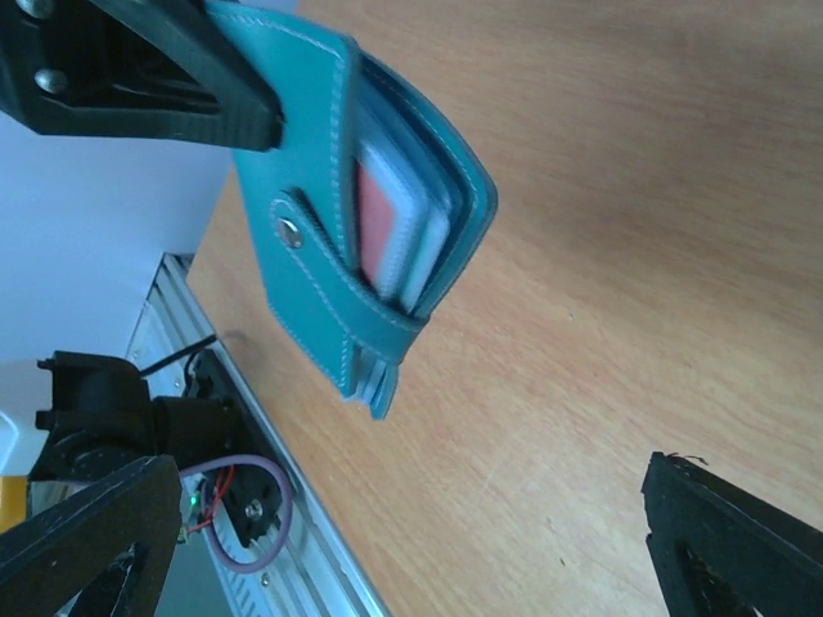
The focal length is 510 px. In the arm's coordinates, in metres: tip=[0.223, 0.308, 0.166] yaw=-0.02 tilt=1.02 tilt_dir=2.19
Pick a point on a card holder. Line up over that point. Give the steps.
Card holder: pixel (296, 185)
Where the gripper would land: (679, 472)
Gap right in the picture ≈ -0.034 m
Gap up in the picture ≈ 0.074 m
Picture right, in the arm's axes = (cos(yaw), sin(yaw)) = (cos(-0.02), sin(-0.02)) = (1.000, -0.020)
Picture up, in the arm's axes = (-sin(yaw), cos(yaw)) = (0.020, 1.000)
Move = gap right * picture right + gap up * picture up = -0.034 * (1.000, -0.020) + 0.074 * (0.020, 1.000) = (-0.033, 0.075) m
Target = tip + move = (0.223, 0.308) + (-0.033, 0.075) = (0.190, 0.383) m
Length of the move = sqrt((-0.033)^2 + 0.075^2) = 0.082 m
Lined up already (within 0.02 m)? 0.082 >= 0.02, so no
